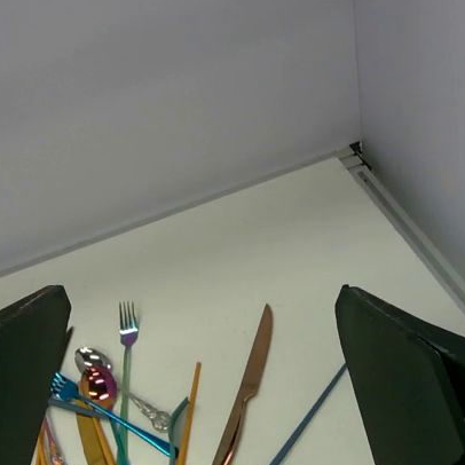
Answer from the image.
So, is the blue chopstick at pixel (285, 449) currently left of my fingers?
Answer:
no
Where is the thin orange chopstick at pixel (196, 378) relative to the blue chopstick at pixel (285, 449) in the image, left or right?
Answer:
left
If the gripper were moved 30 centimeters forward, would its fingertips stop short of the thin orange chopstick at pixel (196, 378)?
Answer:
no
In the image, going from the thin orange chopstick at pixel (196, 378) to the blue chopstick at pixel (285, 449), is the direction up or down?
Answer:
down
